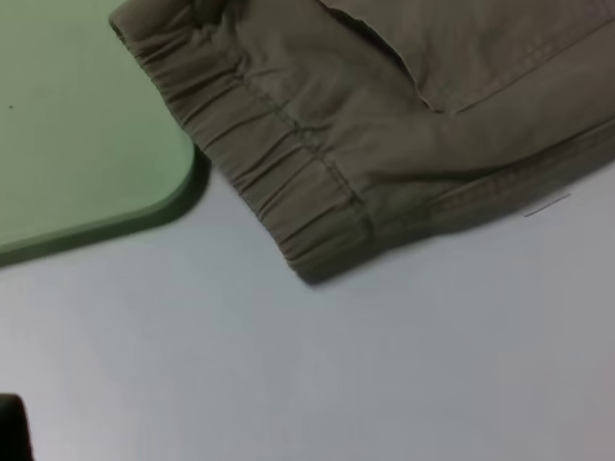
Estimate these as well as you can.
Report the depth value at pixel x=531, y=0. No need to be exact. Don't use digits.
forty-one centimetres
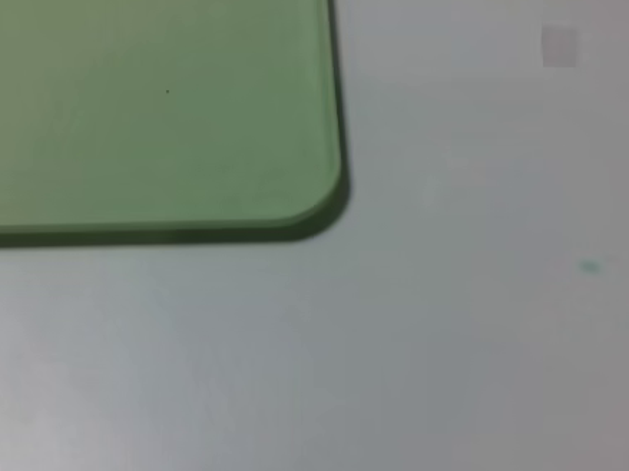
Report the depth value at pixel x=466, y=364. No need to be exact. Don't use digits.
thirty-seven centimetres
